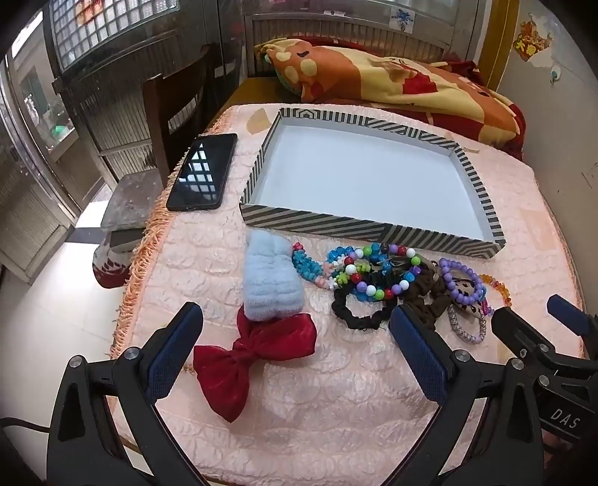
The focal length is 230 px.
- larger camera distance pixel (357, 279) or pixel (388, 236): pixel (388, 236)
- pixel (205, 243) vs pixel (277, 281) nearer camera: pixel (277, 281)
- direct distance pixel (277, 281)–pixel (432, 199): 25.0 cm
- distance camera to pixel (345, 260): 21.0 cm
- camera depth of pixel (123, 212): 60.7 cm
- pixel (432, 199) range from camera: 28.4 cm
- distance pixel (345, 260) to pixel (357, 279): 2.3 cm
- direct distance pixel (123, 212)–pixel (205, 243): 61.4 cm
